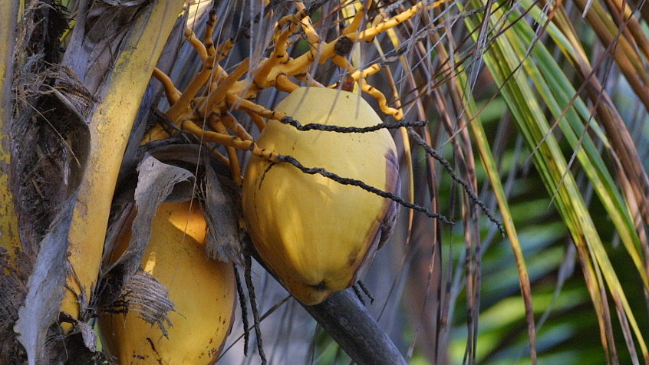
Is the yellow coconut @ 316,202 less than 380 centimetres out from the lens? Yes
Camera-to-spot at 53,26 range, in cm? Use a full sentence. The z-distance from the camera to the spot at 53,26 is 180 centimetres.
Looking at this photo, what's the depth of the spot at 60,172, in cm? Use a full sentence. Along the camera's viewing axis, the spot at 60,172 is 168 centimetres out.
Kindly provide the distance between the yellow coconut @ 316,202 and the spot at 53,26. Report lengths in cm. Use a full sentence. Taking depth into account, the yellow coconut @ 316,202 and the spot at 53,26 are 38 centimetres apart.
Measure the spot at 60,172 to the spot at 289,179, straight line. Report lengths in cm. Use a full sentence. In the real scene, the spot at 60,172 and the spot at 289,179 are separated by 24 centimetres, point to point.
